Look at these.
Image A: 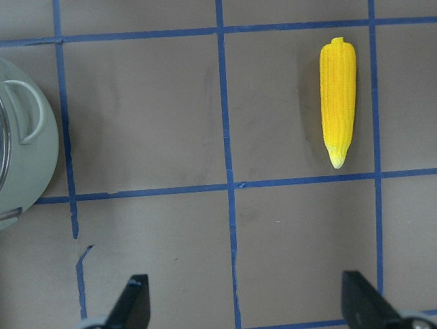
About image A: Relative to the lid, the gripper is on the right.
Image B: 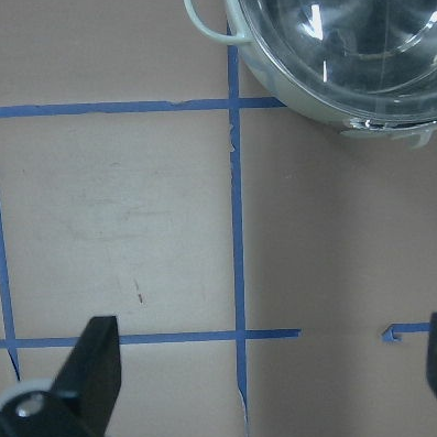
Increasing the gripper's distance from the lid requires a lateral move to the left.
